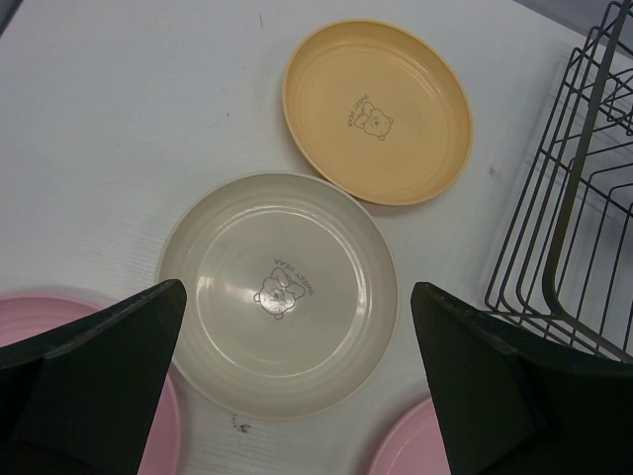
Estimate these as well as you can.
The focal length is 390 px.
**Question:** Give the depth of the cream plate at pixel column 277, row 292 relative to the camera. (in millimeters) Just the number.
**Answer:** 326

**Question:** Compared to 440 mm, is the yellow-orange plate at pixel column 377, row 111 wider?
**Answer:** no

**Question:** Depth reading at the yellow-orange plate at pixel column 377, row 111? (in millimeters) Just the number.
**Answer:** 395

